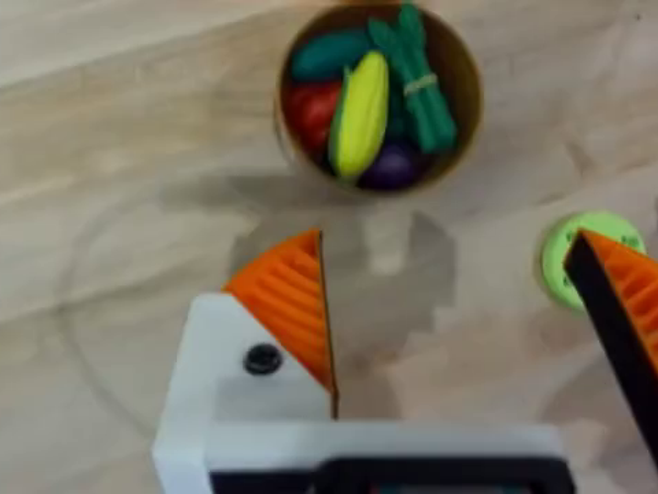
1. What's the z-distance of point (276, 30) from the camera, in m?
It's about 0.451 meters away.
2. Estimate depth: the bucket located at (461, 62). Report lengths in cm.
That's 38.1 centimeters.
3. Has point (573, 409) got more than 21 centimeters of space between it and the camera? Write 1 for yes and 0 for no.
1
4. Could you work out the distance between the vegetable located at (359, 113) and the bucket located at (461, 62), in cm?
Straight line: 9.4 centimeters.
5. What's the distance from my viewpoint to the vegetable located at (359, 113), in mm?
The depth is 356 millimeters.
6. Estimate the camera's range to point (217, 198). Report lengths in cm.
Looks like 42.7 centimeters.
